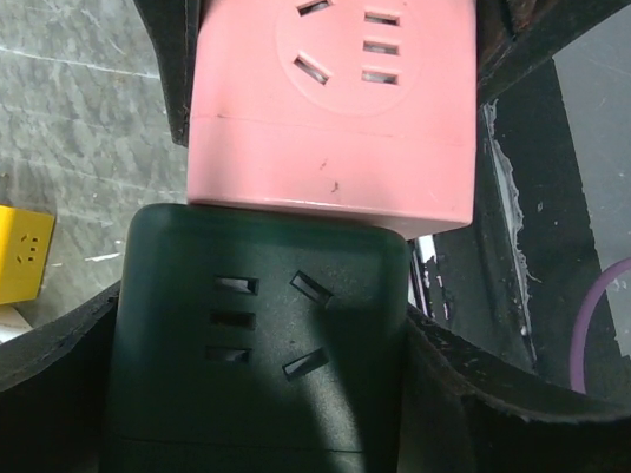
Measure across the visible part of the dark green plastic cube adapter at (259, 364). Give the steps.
Actual span ≈ 5.5 cm
Edge pixels: (112, 354), (401, 374)
Span in the image = √((401 - 112)² + (374 - 354)²) = 290 px
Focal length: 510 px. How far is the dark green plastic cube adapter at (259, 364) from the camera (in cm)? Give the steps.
Distance from the camera = focal length · actual span / span in the image = 510 · 5.5 / 290 = 9.7 cm
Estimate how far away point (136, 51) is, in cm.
35.9
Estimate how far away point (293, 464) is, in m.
0.093
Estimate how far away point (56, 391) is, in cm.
8.6
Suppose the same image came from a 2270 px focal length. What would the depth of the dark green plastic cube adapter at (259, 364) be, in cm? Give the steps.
Distance from the camera = focal length · actual span / span in the image = 2270 · 5.5 / 290 = 43.1 cm
